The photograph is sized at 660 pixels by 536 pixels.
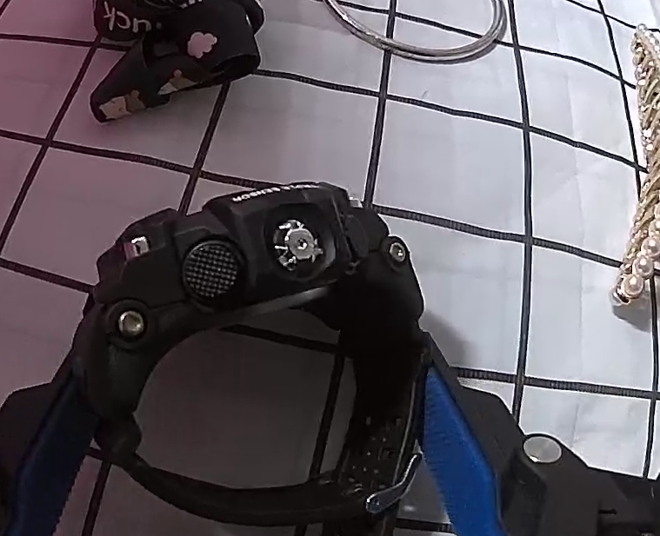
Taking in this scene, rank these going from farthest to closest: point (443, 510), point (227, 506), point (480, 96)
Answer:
1. point (480, 96)
2. point (443, 510)
3. point (227, 506)

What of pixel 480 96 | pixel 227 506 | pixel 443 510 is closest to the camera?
pixel 227 506

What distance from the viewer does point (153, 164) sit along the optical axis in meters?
0.14

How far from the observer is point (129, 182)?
0.14 m

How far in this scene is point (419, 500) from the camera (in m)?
0.12

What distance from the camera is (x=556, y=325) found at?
0.446 ft

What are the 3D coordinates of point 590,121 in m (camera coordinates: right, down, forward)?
(0.091, -0.047, 0.164)

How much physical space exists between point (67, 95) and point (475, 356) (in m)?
0.14

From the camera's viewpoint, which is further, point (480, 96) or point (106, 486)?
point (480, 96)

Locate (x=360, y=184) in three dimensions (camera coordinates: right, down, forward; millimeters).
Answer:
(8, -22, 143)

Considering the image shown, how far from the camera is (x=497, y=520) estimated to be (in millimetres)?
72

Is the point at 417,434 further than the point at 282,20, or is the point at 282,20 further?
the point at 282,20

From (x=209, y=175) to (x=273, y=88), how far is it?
3.5 cm

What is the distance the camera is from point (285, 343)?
126 mm

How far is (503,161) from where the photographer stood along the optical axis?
15.2cm

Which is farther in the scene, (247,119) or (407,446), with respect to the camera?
(247,119)

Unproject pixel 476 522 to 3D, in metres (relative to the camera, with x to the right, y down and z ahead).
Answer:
(0.024, 0.041, 0.077)

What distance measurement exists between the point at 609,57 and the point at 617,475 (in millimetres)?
164

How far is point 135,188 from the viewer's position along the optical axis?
0.441ft

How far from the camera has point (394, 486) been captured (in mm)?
98

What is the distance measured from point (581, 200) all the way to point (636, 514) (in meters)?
0.10

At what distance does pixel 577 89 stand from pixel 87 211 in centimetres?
16.5
